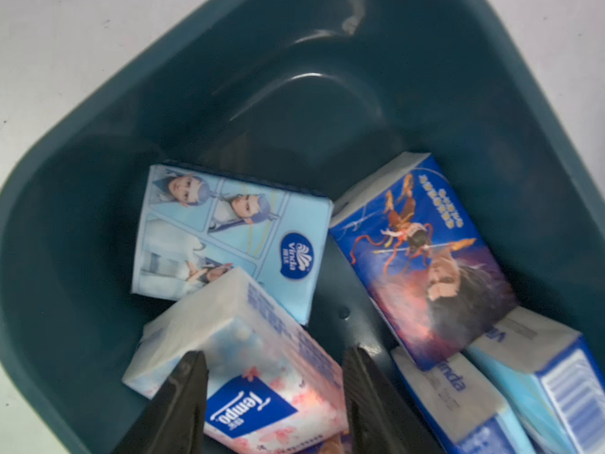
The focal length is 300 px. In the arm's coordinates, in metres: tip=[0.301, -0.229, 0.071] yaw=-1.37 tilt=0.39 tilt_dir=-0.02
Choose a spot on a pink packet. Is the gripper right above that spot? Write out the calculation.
Pink packet: pixel (269, 404)
Where the gripper would land: (266, 353)
Gap right in the picture ≈ 0.001 m
Gap up in the picture ≈ -0.023 m
Picture right, in the arm's axes = (cos(yaw), sin(yaw)) = (cos(-1.37), sin(-1.37)) = (0.199, -0.980)
Picture up, in the arm's axes = (-sin(yaw), cos(yaw)) = (0.980, 0.199)
Move = gap right × picture right + gap up × picture up = 0.001 × (0.199, -0.980) + (-0.023) × (0.980, 0.199) = (-0.022, -0.006) m
New position = tip + move = (0.301, -0.229) + (-0.022, -0.006) = (0.279, -0.235) m
Length of the move = √((-0.022)² + (-0.006)²) = 0.023 m
Lined up (within 0.02 m)? 0.023 ≥ 0.02, so no
